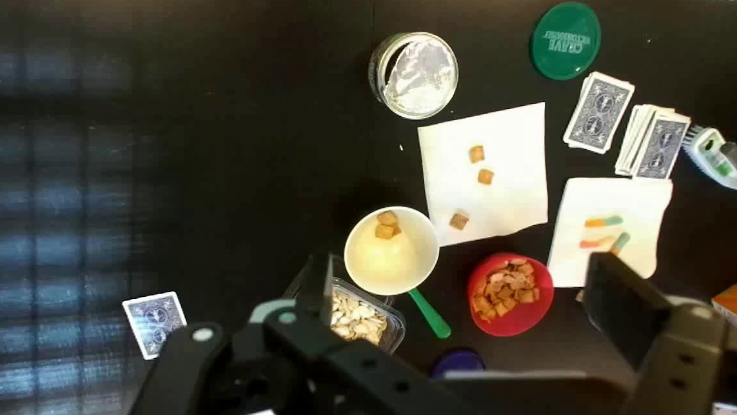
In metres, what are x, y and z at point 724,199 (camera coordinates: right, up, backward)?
(0.520, 0.011, -0.687)

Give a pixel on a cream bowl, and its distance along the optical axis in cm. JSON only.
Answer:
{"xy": [398, 270], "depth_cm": 60.6}

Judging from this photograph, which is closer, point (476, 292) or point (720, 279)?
point (476, 292)

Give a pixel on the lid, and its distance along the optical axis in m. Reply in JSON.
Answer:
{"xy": [566, 40], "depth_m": 0.568}

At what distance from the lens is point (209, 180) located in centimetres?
55.7

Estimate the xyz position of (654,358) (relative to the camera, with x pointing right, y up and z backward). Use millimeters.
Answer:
(56, -30, -92)

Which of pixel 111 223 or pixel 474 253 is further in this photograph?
pixel 474 253

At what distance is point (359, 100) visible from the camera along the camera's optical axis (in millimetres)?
555

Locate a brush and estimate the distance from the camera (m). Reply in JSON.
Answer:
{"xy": [724, 162], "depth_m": 0.642}

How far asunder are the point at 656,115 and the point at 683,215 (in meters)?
0.167

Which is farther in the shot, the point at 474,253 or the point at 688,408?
the point at 474,253

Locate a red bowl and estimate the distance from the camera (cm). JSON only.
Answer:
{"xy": [515, 326], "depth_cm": 66.7}

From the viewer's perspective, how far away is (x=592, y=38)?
57.2 centimetres

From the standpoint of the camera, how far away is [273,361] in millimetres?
111

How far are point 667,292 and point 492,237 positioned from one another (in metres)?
0.321

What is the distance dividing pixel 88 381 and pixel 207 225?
27.2cm

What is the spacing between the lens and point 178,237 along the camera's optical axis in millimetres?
574

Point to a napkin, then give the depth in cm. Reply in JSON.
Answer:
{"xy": [505, 201], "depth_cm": 62.9}

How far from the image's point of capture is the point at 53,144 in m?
0.517

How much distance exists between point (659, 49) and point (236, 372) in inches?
26.25

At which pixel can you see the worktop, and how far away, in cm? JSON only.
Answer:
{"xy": [247, 175], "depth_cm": 56.3}

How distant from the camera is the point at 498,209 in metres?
0.632

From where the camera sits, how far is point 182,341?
0.104m
